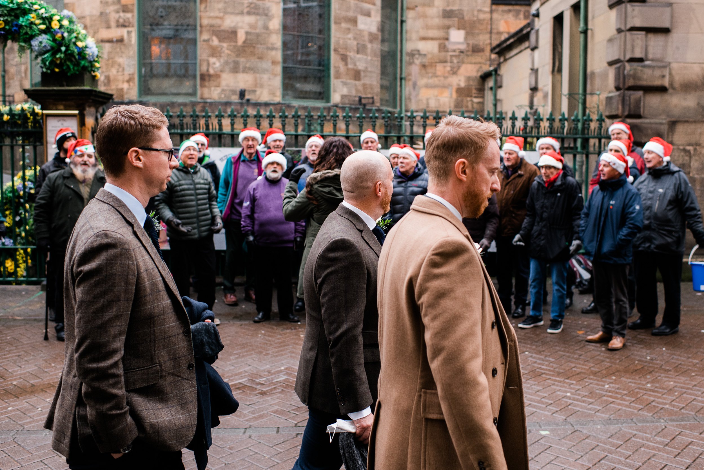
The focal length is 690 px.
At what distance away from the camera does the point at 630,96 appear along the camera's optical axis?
11031 millimetres

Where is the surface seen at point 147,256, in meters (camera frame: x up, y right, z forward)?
(-0.07, -0.70, 2.38)

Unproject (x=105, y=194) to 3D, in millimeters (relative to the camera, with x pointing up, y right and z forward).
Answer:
(144, -868, 2428)

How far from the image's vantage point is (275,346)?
722cm

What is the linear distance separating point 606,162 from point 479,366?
5.67 m

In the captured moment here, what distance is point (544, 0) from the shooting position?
50.0 feet

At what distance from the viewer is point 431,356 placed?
2.07 m

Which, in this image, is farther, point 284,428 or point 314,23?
point 314,23

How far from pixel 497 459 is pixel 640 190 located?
6.68 m

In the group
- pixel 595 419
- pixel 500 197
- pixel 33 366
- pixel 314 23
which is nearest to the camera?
pixel 595 419

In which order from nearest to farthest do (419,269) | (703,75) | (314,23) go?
(419,269), (703,75), (314,23)

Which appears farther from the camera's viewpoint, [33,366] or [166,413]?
[33,366]

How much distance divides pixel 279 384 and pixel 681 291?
6949 millimetres

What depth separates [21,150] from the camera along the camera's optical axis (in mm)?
9945

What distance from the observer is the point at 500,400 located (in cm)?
231

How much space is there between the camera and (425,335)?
2086 millimetres

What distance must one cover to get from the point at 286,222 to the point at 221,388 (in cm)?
545

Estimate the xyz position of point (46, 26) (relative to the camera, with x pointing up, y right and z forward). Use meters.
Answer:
(2.83, -4.15, 9.34)

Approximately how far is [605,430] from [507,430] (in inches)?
117

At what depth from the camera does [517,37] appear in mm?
17688

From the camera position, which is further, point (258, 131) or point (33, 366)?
point (258, 131)

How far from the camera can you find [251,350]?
7.07 metres

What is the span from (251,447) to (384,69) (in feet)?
49.4
